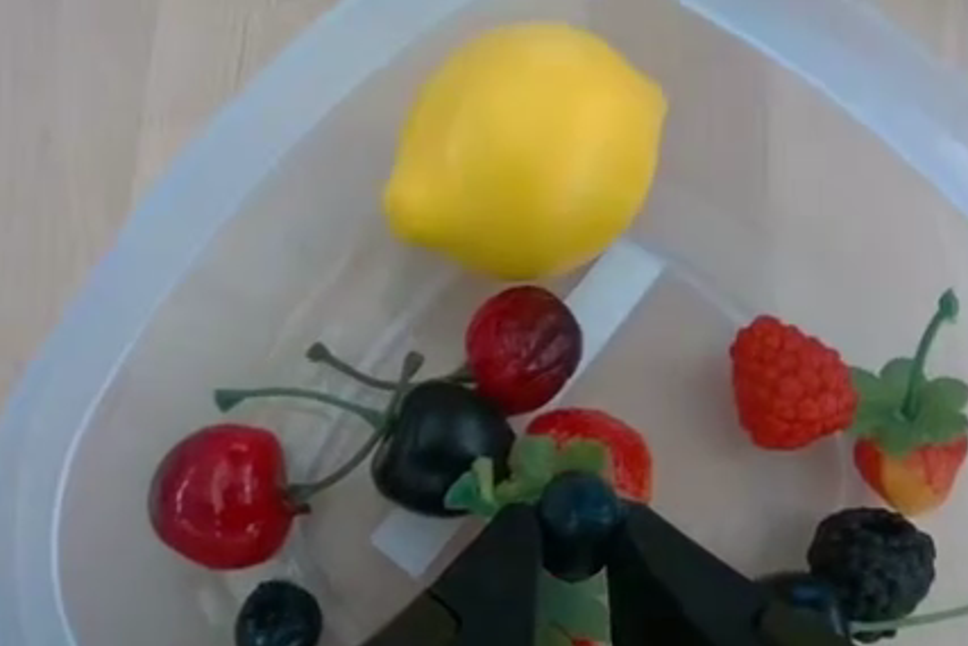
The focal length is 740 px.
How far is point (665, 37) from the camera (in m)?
0.18
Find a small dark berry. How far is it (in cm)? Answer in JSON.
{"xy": [581, 508], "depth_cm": 10.0}
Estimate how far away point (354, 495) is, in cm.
15.2
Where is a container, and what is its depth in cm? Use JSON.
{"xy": [819, 227], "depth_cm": 18.1}
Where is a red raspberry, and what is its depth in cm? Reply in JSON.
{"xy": [787, 370], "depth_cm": 14.3}
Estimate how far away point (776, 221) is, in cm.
17.9
